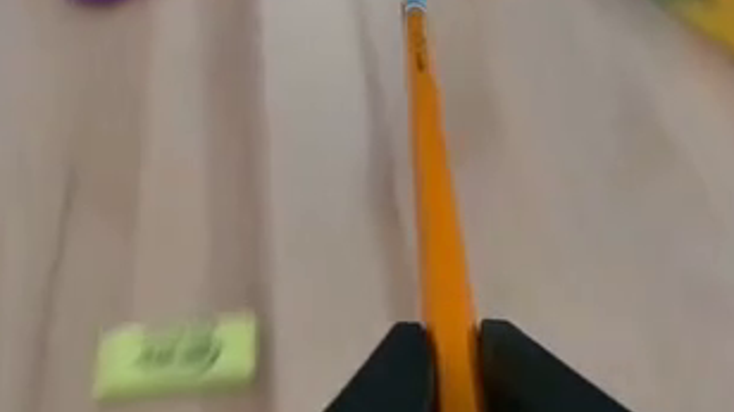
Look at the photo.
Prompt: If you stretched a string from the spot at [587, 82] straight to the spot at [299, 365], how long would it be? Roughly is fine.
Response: 7 inches

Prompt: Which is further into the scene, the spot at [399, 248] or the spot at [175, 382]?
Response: The spot at [399, 248]

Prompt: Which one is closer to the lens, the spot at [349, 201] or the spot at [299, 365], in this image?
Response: The spot at [299, 365]

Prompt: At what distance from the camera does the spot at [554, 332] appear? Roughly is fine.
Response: 10 inches

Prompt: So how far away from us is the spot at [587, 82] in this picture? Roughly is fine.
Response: 13 inches

